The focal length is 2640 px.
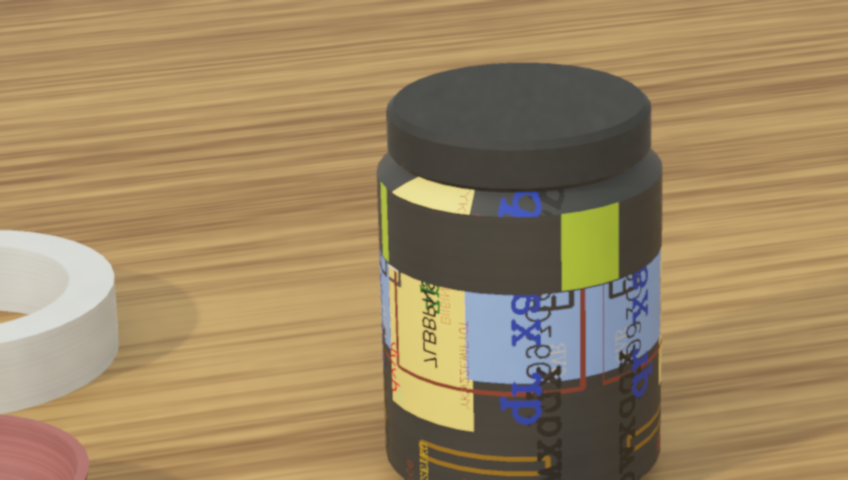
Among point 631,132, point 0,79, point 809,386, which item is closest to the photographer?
point 631,132

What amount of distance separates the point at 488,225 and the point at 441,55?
1.519 ft

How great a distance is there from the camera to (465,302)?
72.8cm

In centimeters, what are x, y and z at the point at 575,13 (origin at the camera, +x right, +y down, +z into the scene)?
(7.1, -10.6, 123.0)

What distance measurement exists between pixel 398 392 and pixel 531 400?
0.044 m

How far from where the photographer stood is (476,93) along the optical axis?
75.3 cm

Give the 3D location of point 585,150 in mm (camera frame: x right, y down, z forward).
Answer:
(44, -24, 716)

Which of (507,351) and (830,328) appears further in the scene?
(830,328)

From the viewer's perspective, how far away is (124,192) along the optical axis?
1018 millimetres

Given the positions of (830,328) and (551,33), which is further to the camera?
(551,33)

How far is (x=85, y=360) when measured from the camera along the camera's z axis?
0.847 metres

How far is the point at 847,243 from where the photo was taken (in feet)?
3.111

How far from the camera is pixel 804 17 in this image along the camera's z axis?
1.215m

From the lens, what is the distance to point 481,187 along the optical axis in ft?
2.355

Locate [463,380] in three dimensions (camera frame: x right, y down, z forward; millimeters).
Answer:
(11, 39, 737)

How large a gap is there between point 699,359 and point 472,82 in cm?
14.7

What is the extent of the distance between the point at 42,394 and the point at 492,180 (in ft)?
0.639

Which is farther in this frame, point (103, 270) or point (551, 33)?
point (551, 33)

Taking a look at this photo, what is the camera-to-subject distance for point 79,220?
0.990 meters

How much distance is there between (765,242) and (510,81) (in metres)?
0.218

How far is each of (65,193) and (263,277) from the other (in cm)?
12.3

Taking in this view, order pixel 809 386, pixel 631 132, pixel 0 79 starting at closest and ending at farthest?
1. pixel 631 132
2. pixel 809 386
3. pixel 0 79

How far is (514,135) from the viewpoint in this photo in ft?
2.354
